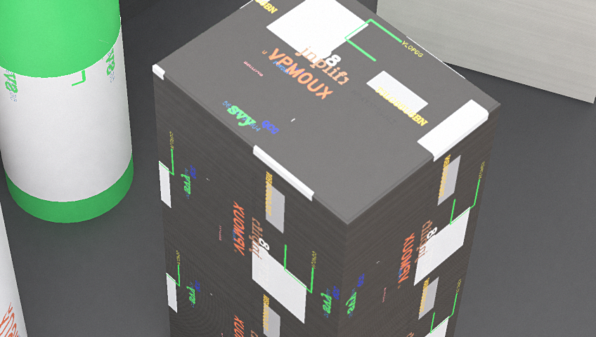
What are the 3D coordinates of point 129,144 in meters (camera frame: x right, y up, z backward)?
(-0.072, 0.010, -0.644)

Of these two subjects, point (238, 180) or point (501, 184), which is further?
point (501, 184)

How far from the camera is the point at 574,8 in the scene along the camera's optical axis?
658mm

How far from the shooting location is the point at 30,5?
555 millimetres

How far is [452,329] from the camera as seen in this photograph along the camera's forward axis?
565mm

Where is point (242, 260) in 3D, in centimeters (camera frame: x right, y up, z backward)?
(-1.9, -3.1, -50.4)

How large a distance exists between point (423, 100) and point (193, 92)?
72 mm

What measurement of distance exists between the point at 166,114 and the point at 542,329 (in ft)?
0.70

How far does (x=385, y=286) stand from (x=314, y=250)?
38 millimetres

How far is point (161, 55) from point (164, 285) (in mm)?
133

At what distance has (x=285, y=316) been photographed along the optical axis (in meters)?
0.50

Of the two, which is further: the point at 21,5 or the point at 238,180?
the point at 21,5

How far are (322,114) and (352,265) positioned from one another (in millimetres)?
47

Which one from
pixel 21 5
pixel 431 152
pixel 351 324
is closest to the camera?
pixel 431 152

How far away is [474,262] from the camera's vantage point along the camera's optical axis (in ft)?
2.10

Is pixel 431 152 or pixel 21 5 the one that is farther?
pixel 21 5

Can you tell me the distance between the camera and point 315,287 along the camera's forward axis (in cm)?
47.4

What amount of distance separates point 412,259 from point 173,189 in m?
0.09

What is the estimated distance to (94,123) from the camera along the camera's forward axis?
1.981 ft

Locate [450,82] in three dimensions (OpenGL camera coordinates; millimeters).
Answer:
(48, 27, -471)

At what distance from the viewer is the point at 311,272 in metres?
0.47

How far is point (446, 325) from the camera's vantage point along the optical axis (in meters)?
0.56

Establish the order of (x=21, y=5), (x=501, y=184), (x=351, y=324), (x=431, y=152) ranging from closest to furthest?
(x=431, y=152) < (x=351, y=324) < (x=21, y=5) < (x=501, y=184)
